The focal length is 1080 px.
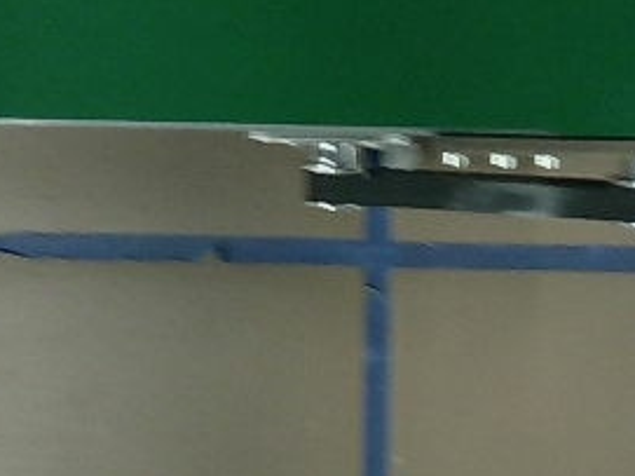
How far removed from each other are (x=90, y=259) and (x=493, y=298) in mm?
150

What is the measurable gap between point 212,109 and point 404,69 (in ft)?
0.190

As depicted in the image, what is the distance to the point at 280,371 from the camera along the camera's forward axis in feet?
1.369

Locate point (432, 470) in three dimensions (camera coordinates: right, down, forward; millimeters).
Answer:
(45, 90, 420)

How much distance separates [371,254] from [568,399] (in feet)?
0.312

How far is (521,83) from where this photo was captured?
1.050ft

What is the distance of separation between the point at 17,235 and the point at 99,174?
38 mm

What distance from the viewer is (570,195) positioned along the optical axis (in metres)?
0.343

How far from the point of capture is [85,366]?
0.421 meters

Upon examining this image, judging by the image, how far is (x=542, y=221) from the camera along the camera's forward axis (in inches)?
15.75

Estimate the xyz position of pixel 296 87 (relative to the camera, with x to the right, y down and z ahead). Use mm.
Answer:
(-6, -44, 325)

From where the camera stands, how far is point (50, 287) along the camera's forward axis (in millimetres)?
417

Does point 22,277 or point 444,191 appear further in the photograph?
point 22,277

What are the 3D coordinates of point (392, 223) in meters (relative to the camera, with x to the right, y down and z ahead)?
(0.028, -0.005, 0.404)

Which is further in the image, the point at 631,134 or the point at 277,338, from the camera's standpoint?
the point at 277,338

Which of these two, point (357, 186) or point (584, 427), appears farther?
point (584, 427)

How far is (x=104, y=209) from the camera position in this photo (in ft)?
1.346

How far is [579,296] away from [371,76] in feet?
0.445

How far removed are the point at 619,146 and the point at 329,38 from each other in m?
0.094

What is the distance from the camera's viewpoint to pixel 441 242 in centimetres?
40.4

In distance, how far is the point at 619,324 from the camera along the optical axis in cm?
40.5
